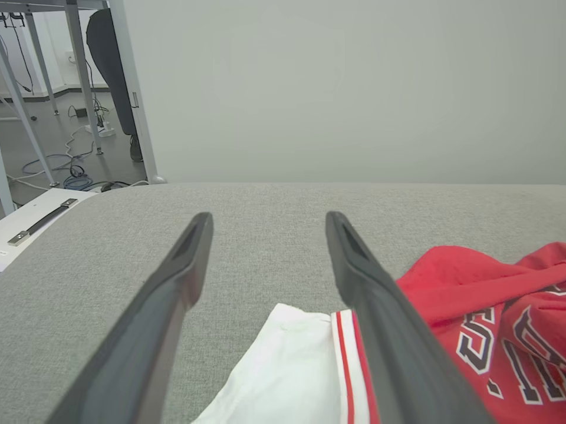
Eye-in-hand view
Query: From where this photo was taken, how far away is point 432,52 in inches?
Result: about 22.5 inches
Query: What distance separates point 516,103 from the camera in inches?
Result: about 25.0 inches
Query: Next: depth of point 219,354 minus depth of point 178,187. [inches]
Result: about -9.2 inches
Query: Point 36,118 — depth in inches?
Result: about 77.0 inches
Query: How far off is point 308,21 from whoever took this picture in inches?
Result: about 21.0 inches
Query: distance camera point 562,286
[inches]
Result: about 10.4 inches
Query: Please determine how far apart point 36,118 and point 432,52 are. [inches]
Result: about 102.0 inches
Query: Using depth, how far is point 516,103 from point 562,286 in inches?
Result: about 21.2 inches
